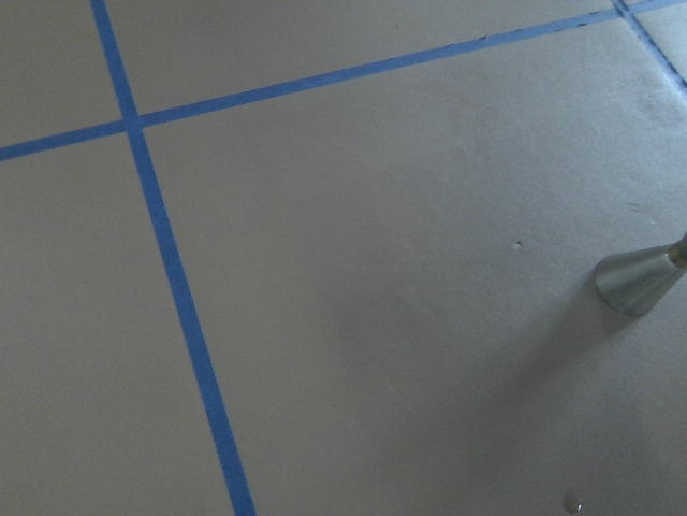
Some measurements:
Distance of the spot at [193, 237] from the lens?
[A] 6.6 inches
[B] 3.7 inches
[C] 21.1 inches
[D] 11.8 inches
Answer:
D
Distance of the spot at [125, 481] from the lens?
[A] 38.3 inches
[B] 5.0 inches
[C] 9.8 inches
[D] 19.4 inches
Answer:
C
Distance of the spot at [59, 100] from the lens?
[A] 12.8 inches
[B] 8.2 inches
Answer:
A
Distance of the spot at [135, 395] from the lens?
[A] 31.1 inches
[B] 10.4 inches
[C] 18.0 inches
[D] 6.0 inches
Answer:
B
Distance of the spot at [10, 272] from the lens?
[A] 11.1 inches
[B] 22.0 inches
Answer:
A
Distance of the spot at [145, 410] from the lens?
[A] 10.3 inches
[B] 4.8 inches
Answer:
A
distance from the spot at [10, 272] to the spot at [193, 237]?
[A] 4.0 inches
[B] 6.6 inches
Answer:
A
